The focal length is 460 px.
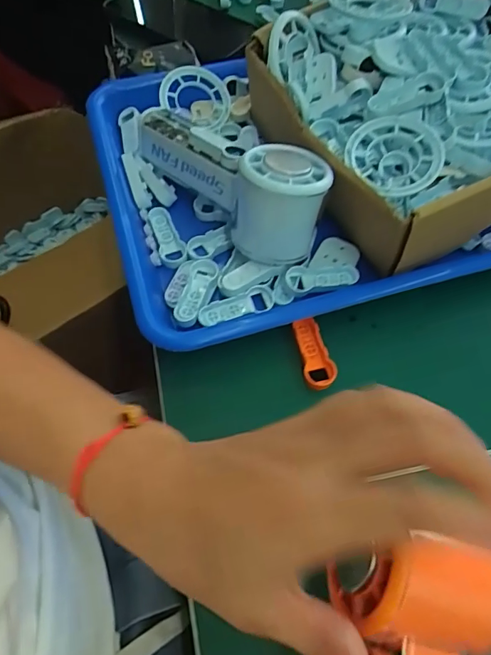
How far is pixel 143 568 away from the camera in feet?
0.977

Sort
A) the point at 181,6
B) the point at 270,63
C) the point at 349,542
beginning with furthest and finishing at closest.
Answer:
the point at 181,6, the point at 270,63, the point at 349,542

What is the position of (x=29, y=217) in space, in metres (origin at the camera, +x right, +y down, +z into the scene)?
(-0.377, -0.192, 0.806)

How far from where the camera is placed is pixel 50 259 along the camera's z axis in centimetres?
67.0

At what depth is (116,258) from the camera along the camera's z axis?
2.240ft

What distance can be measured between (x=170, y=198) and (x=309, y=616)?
0.280 meters

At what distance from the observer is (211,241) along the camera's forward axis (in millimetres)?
335

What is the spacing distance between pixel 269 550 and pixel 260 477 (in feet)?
0.078

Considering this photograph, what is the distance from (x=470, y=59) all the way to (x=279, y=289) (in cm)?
19.6

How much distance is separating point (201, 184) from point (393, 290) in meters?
0.149

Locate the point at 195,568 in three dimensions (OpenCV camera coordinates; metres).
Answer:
(-0.018, 0.088, 0.169)

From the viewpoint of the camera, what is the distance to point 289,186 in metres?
0.263

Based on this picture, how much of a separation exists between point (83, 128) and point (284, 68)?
467mm

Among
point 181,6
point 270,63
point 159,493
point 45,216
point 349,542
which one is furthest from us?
point 45,216

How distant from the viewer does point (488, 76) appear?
0.300 m

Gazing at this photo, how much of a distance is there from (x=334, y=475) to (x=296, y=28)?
303mm

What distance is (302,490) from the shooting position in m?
0.159

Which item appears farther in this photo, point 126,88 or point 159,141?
point 126,88

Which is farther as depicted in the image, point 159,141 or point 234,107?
point 234,107

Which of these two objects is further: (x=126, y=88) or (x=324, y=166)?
(x=126, y=88)

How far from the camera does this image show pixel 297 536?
15.4 cm

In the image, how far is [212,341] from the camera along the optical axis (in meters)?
0.276

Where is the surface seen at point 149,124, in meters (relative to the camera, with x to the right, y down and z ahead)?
(-0.070, -0.148, 0.337)
